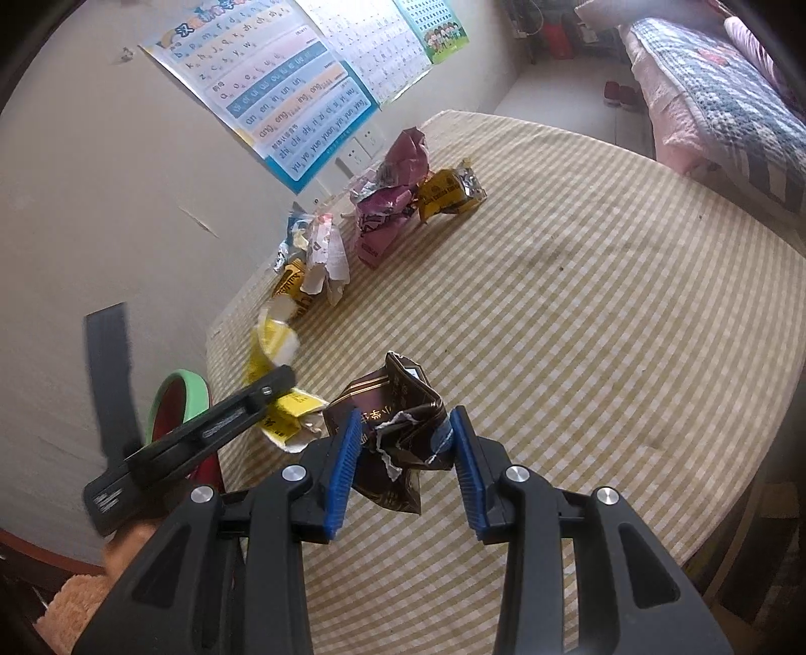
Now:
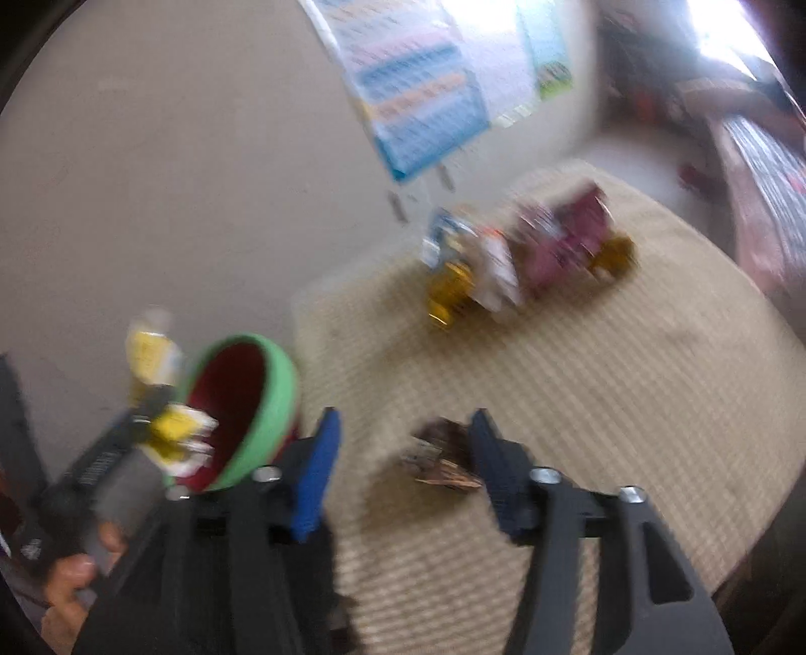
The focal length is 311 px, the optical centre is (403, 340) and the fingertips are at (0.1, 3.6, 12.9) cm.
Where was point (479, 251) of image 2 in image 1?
[308, 243]
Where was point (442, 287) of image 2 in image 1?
[284, 287]
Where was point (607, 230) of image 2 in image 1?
[425, 170]
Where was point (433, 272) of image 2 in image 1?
[279, 275]
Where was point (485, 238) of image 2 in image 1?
[313, 228]
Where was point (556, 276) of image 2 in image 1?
[379, 239]
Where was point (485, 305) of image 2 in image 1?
[312, 293]
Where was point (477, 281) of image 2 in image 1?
[306, 273]
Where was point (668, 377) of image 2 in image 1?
[521, 307]
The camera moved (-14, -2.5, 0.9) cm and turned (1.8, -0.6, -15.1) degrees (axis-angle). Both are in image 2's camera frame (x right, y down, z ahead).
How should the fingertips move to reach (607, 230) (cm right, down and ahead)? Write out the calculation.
Match in image 1: (425, 170)
Lens distortion: too large to triangulate
Depth ≈ 24.0 cm
Right of the camera ≈ 19.9 cm
Down from the camera ≈ -10.7 cm
From the fingertips = (right, down, depth) - fingertips = (19.9, -10.7, 24.0) - (0.1, 3.6, 12.9) = (19.8, -14.3, 11.1) cm
Between the fingers? no
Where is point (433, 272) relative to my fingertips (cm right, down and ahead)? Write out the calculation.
Match in image 1: (279, 275)
Lens distortion: small
With the camera's turn undone = (279, 275) rotated by (-1.8, 0.6, 15.1) degrees = (303, 256)
Parallax in x = 303 - 433 = -130 px
Pixels from centre = 303 - 403 = -100 px
Depth = (focal length · move right - pixels from centre · move ahead) / parallax = (311 · (-14) - (-100) · 0.9) / (-130) = (-4354 - (-90)) / (-130) = -4264 / (-130) = 32.8 cm
Right of the camera ≈ 3.3 cm
Down from the camera ≈ -7.3 cm
From the fingertips = (right, down, depth) - fingertips = (3.3, -7.3, 32.8) - (0.1, 3.6, 12.9) = (3.2, -10.9, 19.9) cm
Between the fingers? no
